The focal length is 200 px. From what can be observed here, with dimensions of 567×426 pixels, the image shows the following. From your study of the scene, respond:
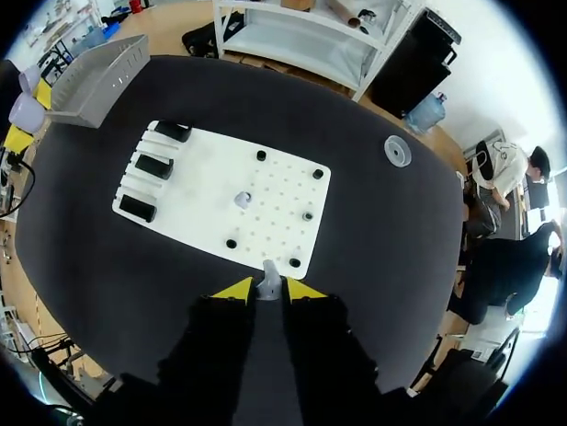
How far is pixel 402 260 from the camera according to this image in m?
0.27

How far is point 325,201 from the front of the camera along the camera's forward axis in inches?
10.54

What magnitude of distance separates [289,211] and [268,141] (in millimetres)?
108

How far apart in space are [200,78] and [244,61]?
124.9 cm

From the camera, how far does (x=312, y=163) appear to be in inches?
10.55

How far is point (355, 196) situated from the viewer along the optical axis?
0.28m

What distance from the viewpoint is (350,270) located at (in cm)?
25.6

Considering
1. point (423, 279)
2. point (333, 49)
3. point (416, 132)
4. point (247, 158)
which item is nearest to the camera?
point (247, 158)

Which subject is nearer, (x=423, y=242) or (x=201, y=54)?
(x=423, y=242)

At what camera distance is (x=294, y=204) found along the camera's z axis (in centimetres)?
25.3

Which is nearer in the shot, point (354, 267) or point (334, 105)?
point (354, 267)

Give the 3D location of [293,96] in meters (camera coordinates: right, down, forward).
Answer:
(0.019, -0.202, 0.294)

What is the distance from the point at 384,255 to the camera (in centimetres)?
27.0

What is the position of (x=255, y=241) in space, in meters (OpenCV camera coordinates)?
(-0.034, 0.035, 0.236)

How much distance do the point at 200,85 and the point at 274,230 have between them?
287 millimetres

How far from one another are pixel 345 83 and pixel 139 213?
144.2 centimetres

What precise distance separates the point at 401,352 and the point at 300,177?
375mm

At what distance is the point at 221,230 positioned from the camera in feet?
0.76

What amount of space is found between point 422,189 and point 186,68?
528mm

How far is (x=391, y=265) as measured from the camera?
0.882 feet

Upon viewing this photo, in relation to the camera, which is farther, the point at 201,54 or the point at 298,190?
the point at 201,54

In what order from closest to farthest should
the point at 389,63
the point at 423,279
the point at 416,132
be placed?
the point at 423,279 < the point at 389,63 < the point at 416,132

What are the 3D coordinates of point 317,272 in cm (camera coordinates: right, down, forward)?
(4.6, 7.9, 24.8)
